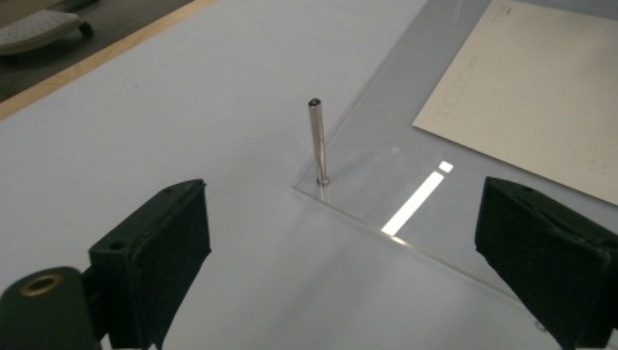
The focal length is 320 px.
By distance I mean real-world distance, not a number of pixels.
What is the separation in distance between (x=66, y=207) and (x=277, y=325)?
16.6cm

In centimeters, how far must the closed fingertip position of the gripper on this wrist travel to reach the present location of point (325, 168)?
7.9

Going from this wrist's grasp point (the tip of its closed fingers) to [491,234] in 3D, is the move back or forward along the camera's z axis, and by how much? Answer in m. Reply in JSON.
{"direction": "back", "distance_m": 0.025}

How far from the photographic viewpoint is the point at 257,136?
0.230 m

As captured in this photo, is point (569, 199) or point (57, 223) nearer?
point (569, 199)

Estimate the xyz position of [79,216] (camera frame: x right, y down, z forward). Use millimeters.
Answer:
(-151, 27, 207)

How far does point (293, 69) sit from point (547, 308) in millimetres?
239

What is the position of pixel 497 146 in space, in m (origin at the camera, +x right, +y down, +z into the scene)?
(0.121, -0.018, 0.202)

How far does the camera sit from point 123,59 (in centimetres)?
29.9

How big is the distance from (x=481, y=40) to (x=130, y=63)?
1.028 feet

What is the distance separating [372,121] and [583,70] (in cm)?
16.2

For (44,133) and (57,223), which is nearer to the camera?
(57,223)

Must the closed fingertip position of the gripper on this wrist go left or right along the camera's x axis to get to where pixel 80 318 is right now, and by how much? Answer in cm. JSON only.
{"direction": "left", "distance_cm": 4.7}

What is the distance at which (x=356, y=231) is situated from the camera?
182mm

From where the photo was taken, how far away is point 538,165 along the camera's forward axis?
0.192m

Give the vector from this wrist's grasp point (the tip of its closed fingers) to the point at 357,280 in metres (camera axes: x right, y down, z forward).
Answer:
(0.016, 0.048, 0.053)

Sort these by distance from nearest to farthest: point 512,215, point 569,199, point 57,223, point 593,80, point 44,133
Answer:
point 512,215 → point 569,199 → point 57,223 → point 593,80 → point 44,133

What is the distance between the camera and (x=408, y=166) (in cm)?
20.2

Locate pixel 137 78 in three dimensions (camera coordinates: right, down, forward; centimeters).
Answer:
(-15.4, -8.7, 28.2)

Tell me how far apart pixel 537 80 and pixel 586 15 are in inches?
4.00

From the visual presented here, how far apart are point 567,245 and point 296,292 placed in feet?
0.416

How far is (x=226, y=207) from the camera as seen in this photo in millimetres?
199

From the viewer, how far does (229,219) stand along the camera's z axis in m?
0.195

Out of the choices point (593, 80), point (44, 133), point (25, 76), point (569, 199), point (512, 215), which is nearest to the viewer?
point (512, 215)

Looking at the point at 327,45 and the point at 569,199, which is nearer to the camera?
the point at 569,199

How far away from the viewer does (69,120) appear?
25.9 cm

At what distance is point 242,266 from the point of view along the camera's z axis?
6.98 inches
